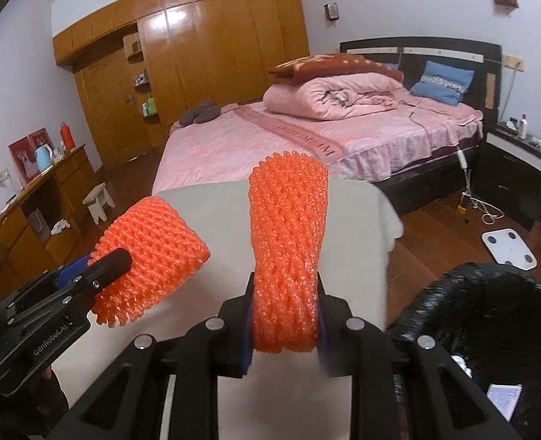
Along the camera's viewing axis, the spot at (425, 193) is 105.9 centimeters out.
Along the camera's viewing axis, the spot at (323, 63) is 95.2 centimeters out.
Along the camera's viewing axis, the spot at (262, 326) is 8.2 centimeters out.
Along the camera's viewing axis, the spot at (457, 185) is 108.9 centimeters out.
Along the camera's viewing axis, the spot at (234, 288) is 31.2 centimeters out.
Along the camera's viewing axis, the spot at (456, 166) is 100.7 centimeters out.
